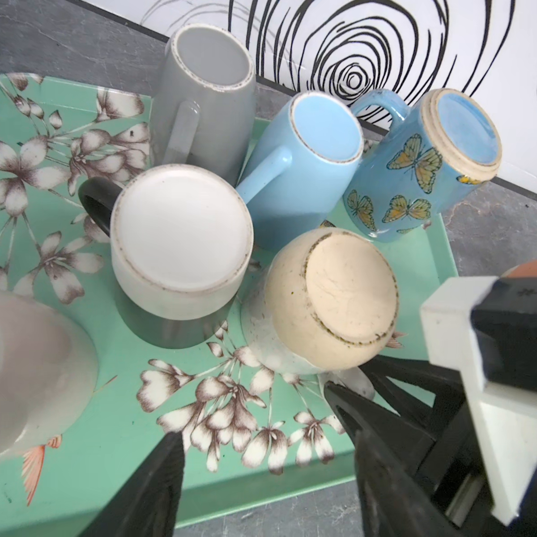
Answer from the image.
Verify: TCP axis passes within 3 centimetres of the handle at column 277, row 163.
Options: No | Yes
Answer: No
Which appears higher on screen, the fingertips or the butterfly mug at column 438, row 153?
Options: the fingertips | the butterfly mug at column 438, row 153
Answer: the butterfly mug at column 438, row 153
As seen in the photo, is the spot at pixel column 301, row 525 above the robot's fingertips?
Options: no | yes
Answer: no
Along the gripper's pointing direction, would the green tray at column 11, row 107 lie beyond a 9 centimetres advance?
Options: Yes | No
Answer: Yes
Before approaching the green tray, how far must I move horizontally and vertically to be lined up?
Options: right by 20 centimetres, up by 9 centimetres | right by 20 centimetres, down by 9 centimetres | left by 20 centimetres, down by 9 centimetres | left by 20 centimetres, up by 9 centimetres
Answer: left by 20 centimetres, up by 9 centimetres
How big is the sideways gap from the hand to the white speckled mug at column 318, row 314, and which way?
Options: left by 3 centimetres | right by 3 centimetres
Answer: right by 3 centimetres
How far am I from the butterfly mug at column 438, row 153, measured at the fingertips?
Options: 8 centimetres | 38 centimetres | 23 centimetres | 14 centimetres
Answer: 23 centimetres
